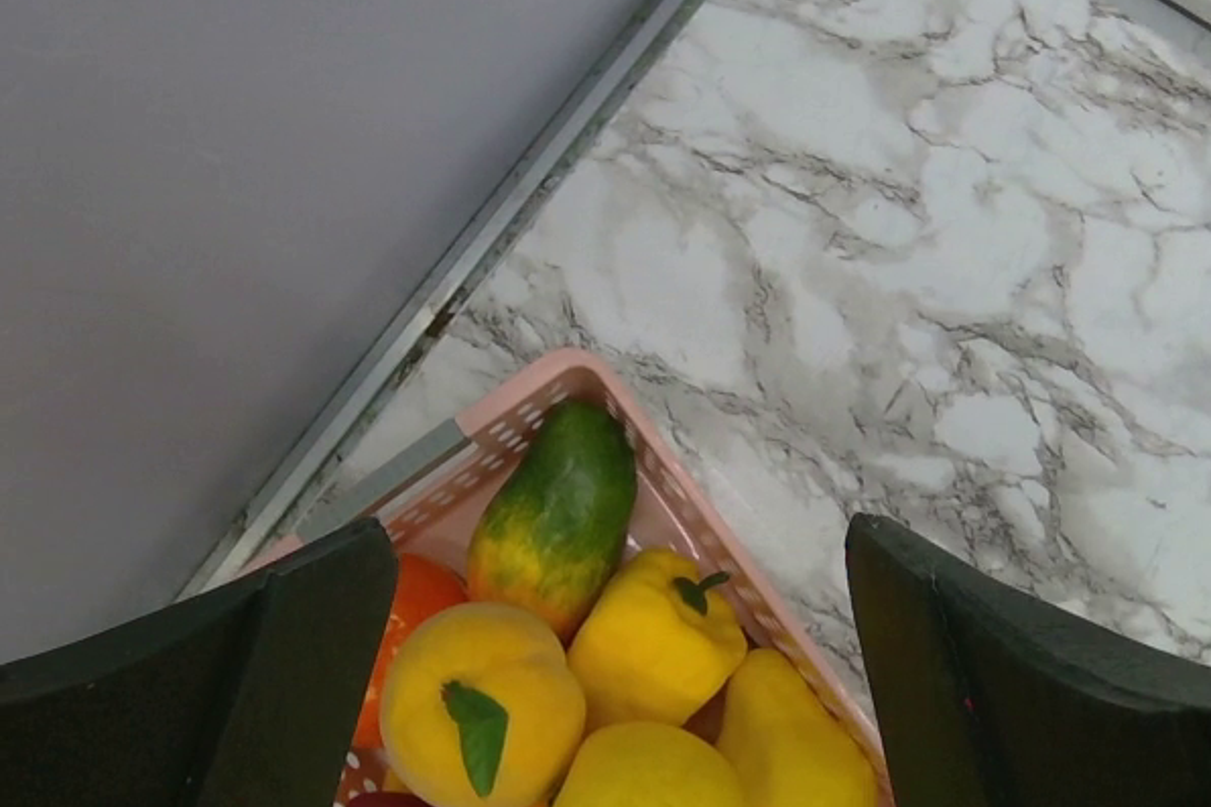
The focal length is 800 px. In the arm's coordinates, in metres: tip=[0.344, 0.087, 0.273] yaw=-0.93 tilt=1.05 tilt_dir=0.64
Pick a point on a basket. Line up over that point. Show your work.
Basket: at (431, 492)
Where the gripper would land: (639, 557)
Error right in the image ≈ -0.094 m
Error up in the image ≈ 0.031 m
Image right, in the arm's axes = (cos(yaw), sin(yaw)) = (cos(-0.93), sin(-0.93)) = (0.598, -0.802)
Image up, in the arm's axes = (-sin(yaw), cos(yaw)) = (0.802, 0.598)
Move = error right · image right + error up · image up = -0.094 · (0.598, -0.802) + 0.031 · (0.802, 0.598) = (-0.031, 0.094) m
Target = tip + move = (0.344, 0.087) + (-0.031, 0.094) = (0.313, 0.181) m
Length of the move = √((-0.031)² + 0.094²) = 0.099 m
Already lined up (within 0.02 m)? 0.099 ≥ 0.02, so no
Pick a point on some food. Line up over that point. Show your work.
Food: at (553, 529)
Where the gripper would land: (639, 557)
Error right in the image ≈ -0.037 m
Error up in the image ≈ 0.013 m
Image right, in the arm's axes = (cos(yaw), sin(yaw)) = (cos(-0.93), sin(-0.93)) = (0.598, -0.802)
Image up, in the arm's axes = (-sin(yaw), cos(yaw)) = (0.802, 0.598)
Move = error right · image right + error up · image up = -0.037 · (0.598, -0.802) + 0.013 · (0.802, 0.598) = (-0.012, 0.037) m
Target = tip + move = (0.344, 0.087) + (-0.012, 0.037) = (0.332, 0.124) m
Length of the move = √((-0.012)² + 0.037²) = 0.039 m
Already lined up (within 0.02 m)? 0.039 ≥ 0.02, so no
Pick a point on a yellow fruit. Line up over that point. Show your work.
Yellow fruit: at (480, 706)
Where the gripper would land: (639, 557)
Error right in the image ≈ -0.054 m
Error up in the image ≈ -0.053 m
Image right, in the arm's axes = (cos(yaw), sin(yaw)) = (cos(-0.93), sin(-0.93)) = (0.598, -0.802)
Image up, in the arm's axes = (-sin(yaw), cos(yaw)) = (0.802, 0.598)
Move = error right · image right + error up · image up = -0.054 · (0.598, -0.802) + (-0.053) · (0.802, 0.598) = (-0.075, 0.012) m
Target = tip + move = (0.344, 0.087) + (-0.075, 0.012) = (0.269, 0.099) m
Length of the move = √((-0.075)² + 0.012²) = 0.076 m
Already lined up (within 0.02 m)? 0.076 ≥ 0.02, so no
